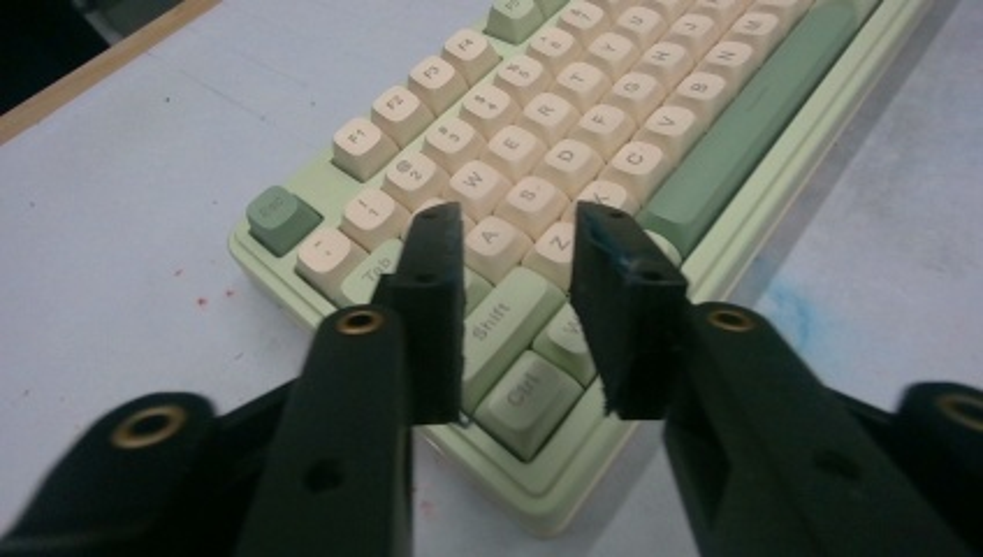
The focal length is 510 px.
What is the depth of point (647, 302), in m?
0.08
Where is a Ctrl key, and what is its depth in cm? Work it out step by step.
Pixel: (281, 216)
Endpoints: (257, 239), (298, 198)
Size in pixels = √((298 − 257)² + (239 − 198)²) = 58 px
True size ≈ 1.9 cm
Distance = focal length × true size / size in pixels = 510 × 1.9 / 58 = 16.7 cm
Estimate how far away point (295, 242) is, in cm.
16.3
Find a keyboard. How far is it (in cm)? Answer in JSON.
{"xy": [659, 110], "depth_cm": 16.3}
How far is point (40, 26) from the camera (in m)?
1.21
